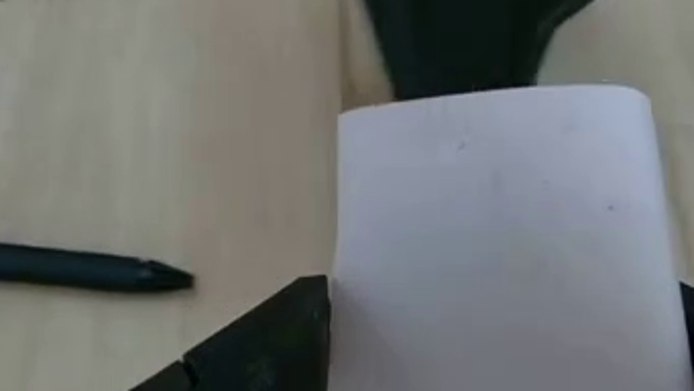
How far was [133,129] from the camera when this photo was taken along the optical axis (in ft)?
0.675

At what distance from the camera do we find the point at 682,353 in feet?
0.262

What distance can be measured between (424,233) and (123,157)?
128 millimetres

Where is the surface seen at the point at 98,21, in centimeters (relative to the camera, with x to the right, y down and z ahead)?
(-7.9, -5.6, 21.8)

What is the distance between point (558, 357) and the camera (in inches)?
3.53

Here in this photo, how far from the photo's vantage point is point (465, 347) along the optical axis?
0.095m

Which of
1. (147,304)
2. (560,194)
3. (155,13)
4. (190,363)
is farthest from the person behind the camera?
(155,13)

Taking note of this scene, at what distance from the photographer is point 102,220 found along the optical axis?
0.194m

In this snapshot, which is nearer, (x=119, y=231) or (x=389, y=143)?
(x=389, y=143)

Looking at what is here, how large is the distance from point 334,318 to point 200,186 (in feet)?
0.358

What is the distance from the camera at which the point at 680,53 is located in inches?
9.93

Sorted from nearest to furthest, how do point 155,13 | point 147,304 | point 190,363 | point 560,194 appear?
point 190,363
point 560,194
point 147,304
point 155,13

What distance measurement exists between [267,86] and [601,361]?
15.5cm

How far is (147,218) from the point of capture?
0.196m

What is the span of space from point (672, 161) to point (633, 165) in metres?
0.152

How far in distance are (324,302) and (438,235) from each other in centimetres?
2.0

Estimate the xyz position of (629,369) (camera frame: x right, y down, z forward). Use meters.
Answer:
(0.038, 0.024, 0.086)

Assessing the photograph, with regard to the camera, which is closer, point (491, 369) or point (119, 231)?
point (491, 369)

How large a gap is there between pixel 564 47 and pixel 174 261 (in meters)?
0.160

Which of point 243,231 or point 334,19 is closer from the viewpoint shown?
point 243,231

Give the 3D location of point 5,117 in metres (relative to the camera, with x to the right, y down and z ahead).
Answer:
(-0.099, -0.023, 0.202)

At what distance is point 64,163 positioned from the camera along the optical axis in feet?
0.651

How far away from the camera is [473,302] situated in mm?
96
